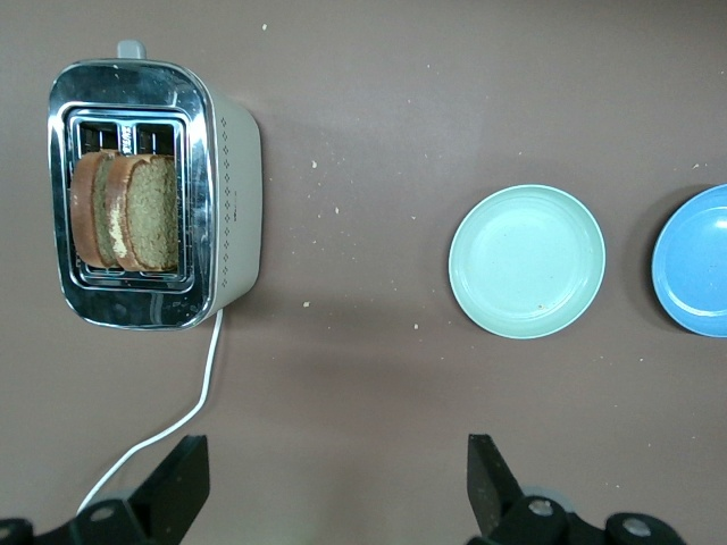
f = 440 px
**A hand reaching in from which edge of the photo is less likely to knock the toaster, left or right?**
right

**Which answer, left or right, is the mistaken side of the gripper where the toaster sits in the camera view?**
right

